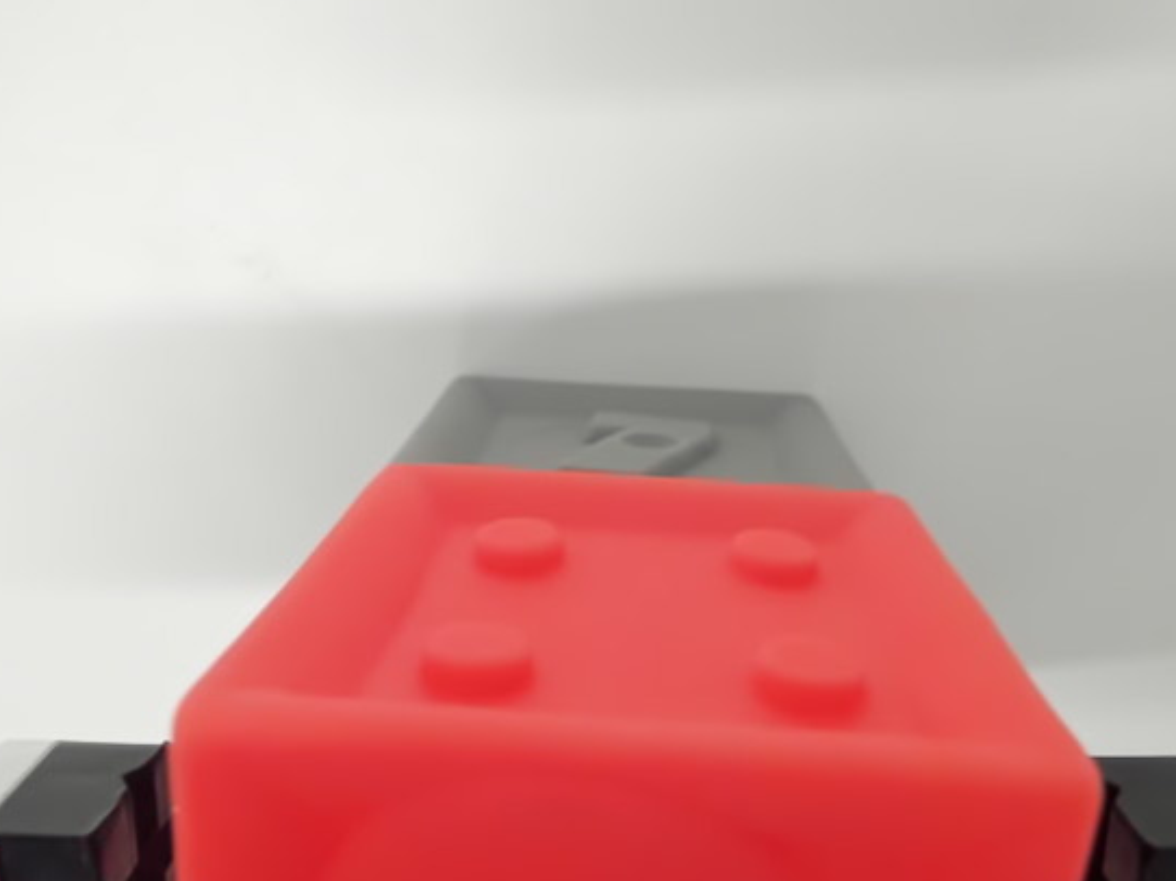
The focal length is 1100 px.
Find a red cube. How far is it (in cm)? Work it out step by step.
Position in the image: (576, 741)
Endpoints: (176, 736), (1070, 736)
Span in the image = 1070 − 176 = 894 px
Real span ≈ 5.3 cm
Distance from the camera = focal length × real span / span in the image = 1100 × 5.3 / 894 = 6.5 cm
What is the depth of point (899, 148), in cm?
15.7
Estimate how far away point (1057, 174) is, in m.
0.158
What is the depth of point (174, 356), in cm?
17.0
